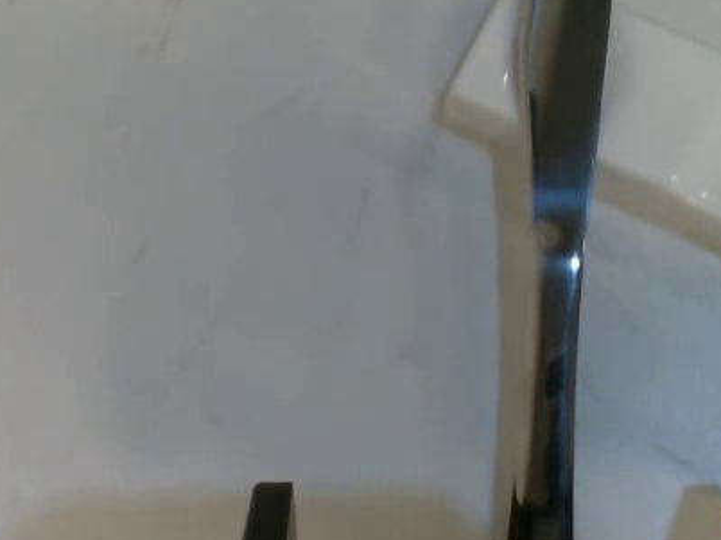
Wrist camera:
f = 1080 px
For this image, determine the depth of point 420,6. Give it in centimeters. approx. 25.1 cm
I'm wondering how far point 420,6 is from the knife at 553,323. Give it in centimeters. approx. 8.0 cm
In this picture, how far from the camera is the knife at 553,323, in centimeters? approx. 22.9 cm
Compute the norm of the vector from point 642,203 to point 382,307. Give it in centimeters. approx. 5.8 cm
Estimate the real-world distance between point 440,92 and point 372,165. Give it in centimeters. approx. 2.3 cm
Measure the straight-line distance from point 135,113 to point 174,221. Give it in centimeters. approx. 2.8 cm
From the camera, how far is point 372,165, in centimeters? approx. 24.4 cm
